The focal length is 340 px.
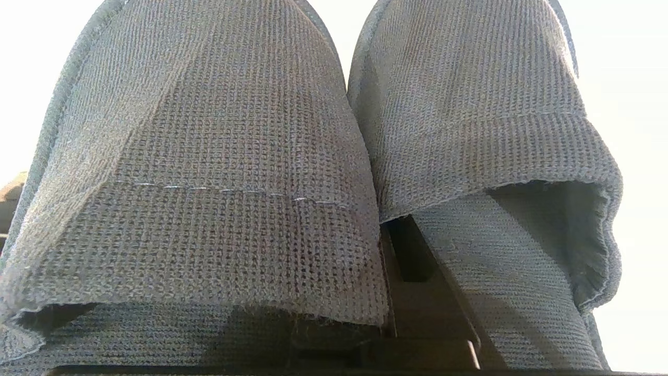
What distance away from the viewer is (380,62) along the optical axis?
127 millimetres

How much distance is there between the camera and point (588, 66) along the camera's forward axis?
1.243 feet

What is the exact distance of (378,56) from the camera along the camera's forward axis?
0.129 metres

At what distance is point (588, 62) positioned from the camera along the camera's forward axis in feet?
1.238

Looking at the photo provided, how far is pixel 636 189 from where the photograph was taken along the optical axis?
0.433m
